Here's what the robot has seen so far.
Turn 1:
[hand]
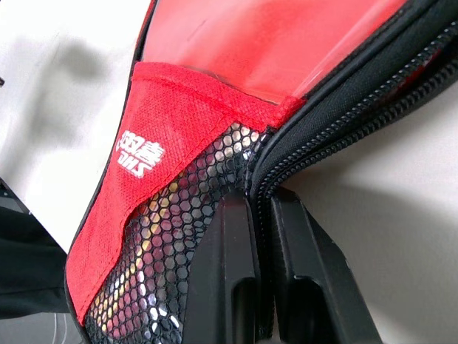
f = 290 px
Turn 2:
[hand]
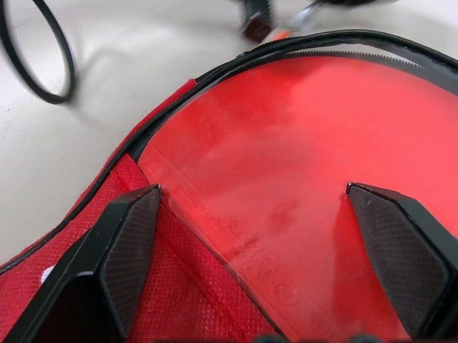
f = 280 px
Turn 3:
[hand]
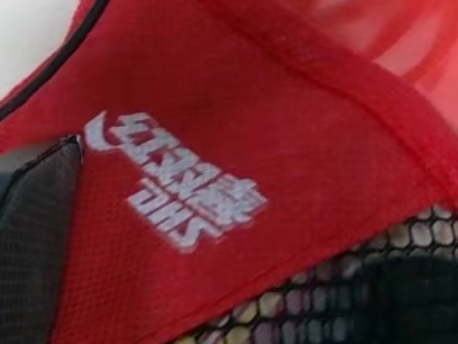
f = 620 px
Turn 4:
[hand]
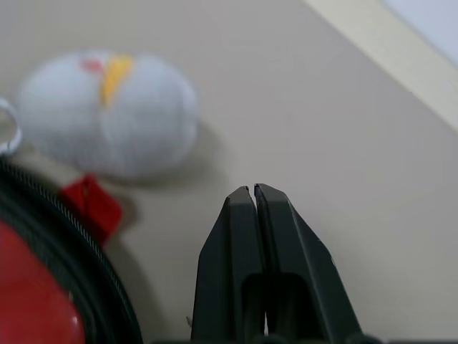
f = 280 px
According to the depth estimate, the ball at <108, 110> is 11.2 centimetres from the camera.
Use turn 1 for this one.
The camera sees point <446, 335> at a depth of 7.8 centimetres.
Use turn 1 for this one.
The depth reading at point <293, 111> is 8.3 centimetres.
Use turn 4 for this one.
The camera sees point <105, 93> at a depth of 11.3 centimetres.
